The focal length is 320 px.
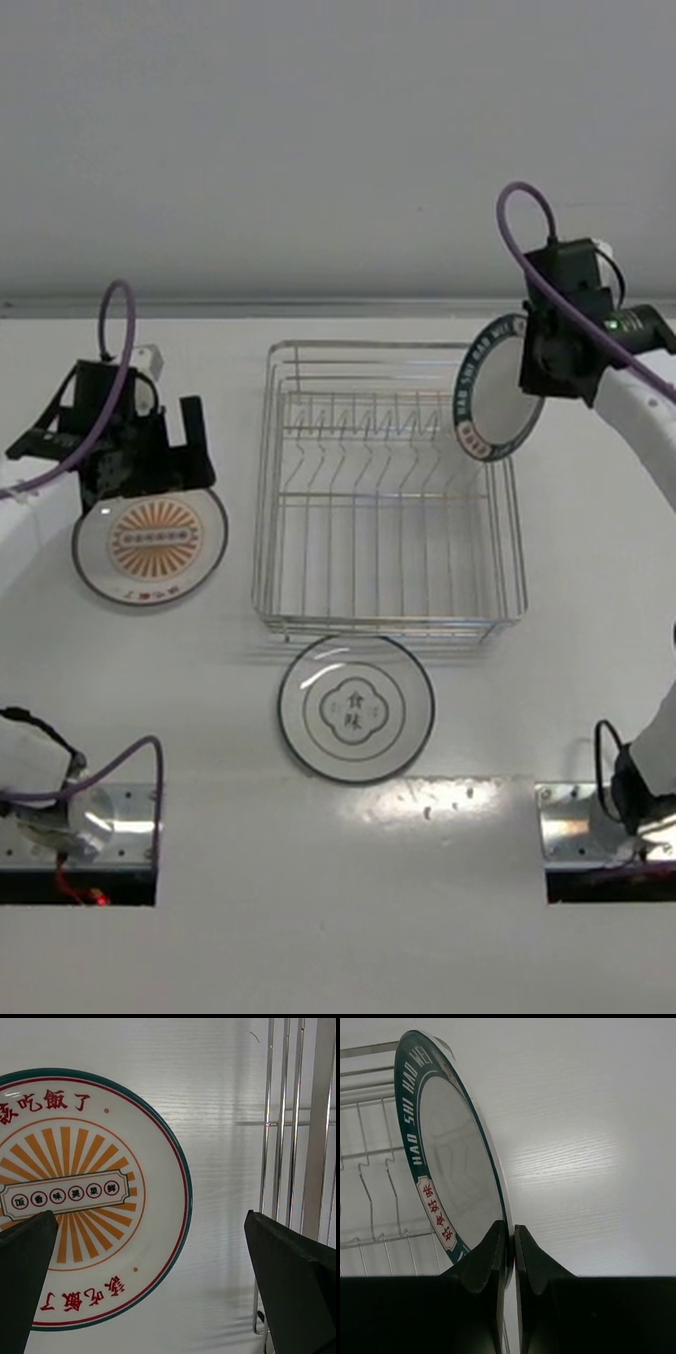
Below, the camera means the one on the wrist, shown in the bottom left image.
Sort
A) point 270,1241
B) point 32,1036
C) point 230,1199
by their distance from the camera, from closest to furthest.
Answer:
point 270,1241
point 32,1036
point 230,1199

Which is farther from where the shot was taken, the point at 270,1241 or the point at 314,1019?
the point at 314,1019

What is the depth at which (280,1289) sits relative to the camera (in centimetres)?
10.7

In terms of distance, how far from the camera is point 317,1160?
180 millimetres

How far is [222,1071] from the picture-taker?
26.2cm

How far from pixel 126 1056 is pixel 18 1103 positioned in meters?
0.087

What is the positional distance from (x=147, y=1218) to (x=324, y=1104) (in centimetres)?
15.9

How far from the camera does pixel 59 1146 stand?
240mm

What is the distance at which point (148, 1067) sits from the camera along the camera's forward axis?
0.812ft

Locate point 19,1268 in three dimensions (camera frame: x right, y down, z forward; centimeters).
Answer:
(-5.1, 2.8, 10.9)

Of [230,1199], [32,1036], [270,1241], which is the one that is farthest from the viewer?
[230,1199]

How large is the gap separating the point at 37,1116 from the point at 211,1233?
0.176 meters

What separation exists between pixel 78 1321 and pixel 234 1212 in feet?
0.529

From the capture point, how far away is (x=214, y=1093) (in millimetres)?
265

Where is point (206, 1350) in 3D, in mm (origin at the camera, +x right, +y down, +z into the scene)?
(38, 163, 318)

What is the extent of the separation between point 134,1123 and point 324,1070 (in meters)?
0.132

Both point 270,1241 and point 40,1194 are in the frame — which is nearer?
point 270,1241

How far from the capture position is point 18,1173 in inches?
9.33

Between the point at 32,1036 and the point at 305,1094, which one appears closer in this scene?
the point at 32,1036

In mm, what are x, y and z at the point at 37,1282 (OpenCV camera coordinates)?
(-52, 38, 126)

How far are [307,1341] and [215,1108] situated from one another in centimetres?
21.0

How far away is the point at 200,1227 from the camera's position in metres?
0.288

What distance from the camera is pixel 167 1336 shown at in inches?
11.98
